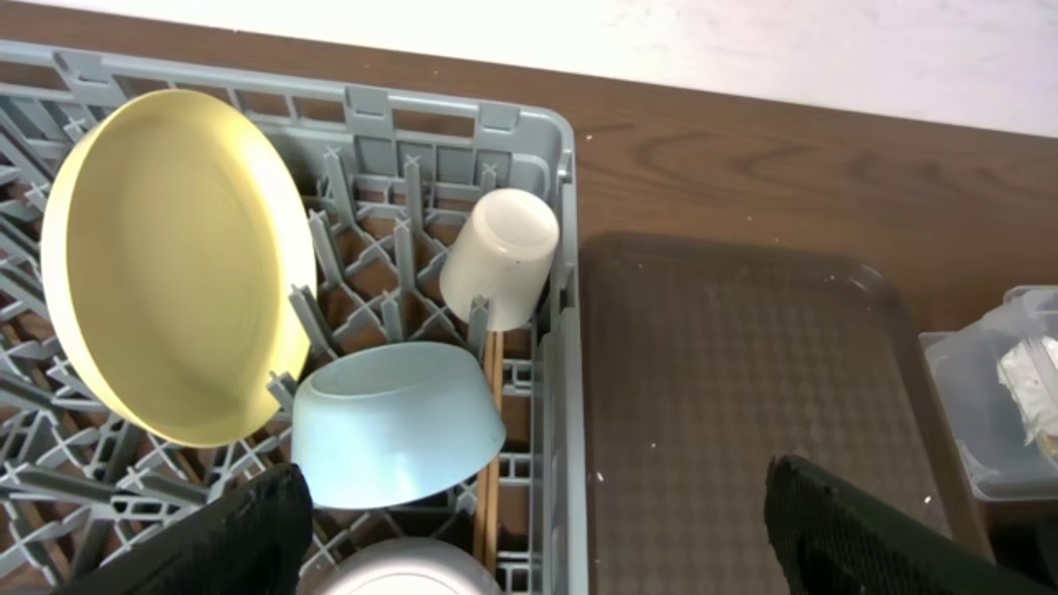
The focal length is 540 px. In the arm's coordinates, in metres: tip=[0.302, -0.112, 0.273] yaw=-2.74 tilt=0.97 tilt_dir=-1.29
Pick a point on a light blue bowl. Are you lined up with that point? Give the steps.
Light blue bowl: pixel (399, 423)
Spot straight below the gripper: (455, 555)
Offset right in the picture ≈ -0.034 m
Offset up in the picture ≈ 0.053 m
Picture right, in the arm's axes = (cos(yaw), sin(yaw)) = (cos(-2.74), sin(-2.74)) = (-0.920, -0.391)
Picture up, in the arm's axes = (-sin(yaw), cos(yaw)) = (0.391, -0.920)
Move = offset right * picture right + offset up * picture up = -0.034 * (-0.920, -0.391) + 0.053 * (0.391, -0.920) = (0.052, -0.035) m
Goal = tip + move = (0.302, -0.112) + (0.052, -0.035) = (0.354, -0.147) m
Distance to move = sqrt(0.052^2 + (-0.035)^2) = 0.063 m
Lined up (within 0.02 m)? 0.063 >= 0.02, so no
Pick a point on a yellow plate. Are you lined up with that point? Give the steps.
Yellow plate: pixel (177, 242)
Spot straight below the gripper: (455, 555)
Offset right in the picture ≈ -0.161 m
Offset up in the picture ≈ 0.145 m
Picture right, in the arm's axes = (cos(yaw), sin(yaw)) = (cos(-2.74), sin(-2.74)) = (-0.920, -0.391)
Picture up, in the arm's axes = (-sin(yaw), cos(yaw)) = (0.391, -0.920)
Move = offset right * picture right + offset up * picture up = -0.161 * (-0.920, -0.391) + 0.145 * (0.391, -0.920) = (0.205, -0.070) m
Goal = tip + move = (0.302, -0.112) + (0.205, -0.070) = (0.507, -0.182) m
Distance to move = sqrt(0.205^2 + (-0.070)^2) = 0.217 m
Lined up (within 0.02 m)? 0.217 >= 0.02, so no
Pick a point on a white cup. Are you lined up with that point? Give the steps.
White cup: pixel (498, 266)
Spot straight below the gripper: (455, 555)
Offset right in the picture ≈ 0.012 m
Offset up in the picture ≈ 0.162 m
Picture right, in the arm's axes = (cos(yaw), sin(yaw)) = (cos(-2.74), sin(-2.74)) = (-0.920, -0.391)
Picture up, in the arm's axes = (-sin(yaw), cos(yaw)) = (0.391, -0.920)
Move = offset right * picture right + offset up * picture up = 0.012 * (-0.920, -0.391) + 0.162 * (0.391, -0.920) = (0.052, -0.154) m
Goal = tip + move = (0.302, -0.112) + (0.052, -0.154) = (0.354, -0.266) m
Distance to move = sqrt(0.052^2 + (-0.154)^2) = 0.163 m
Lined up (within 0.02 m)? 0.163 >= 0.02, so no
